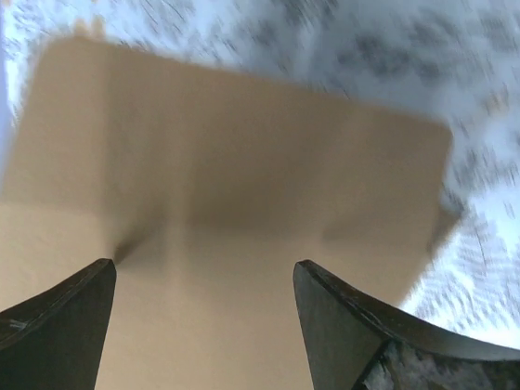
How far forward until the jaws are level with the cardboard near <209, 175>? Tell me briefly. Something like 3.6 centimetres.
